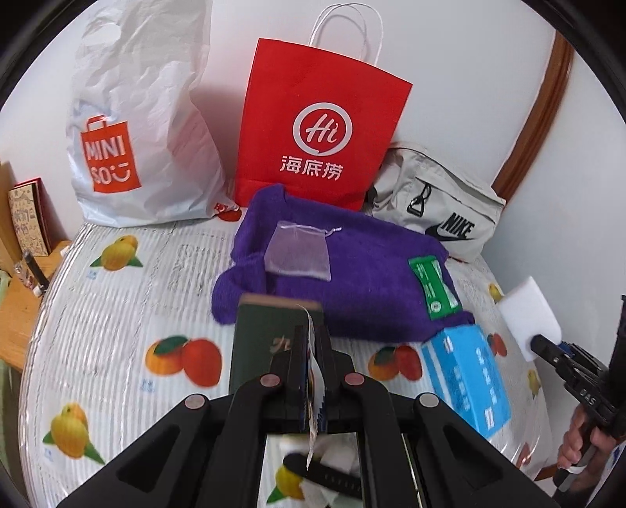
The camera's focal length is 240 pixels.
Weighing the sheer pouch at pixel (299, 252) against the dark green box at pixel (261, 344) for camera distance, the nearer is the dark green box.
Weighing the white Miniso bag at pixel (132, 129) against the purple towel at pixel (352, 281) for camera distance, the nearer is the white Miniso bag.
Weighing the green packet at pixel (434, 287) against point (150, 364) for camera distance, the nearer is point (150, 364).
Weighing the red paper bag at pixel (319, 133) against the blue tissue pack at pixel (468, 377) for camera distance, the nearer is the blue tissue pack.
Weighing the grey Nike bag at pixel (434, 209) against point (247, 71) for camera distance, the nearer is point (247, 71).
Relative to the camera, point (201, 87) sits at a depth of 292 mm.
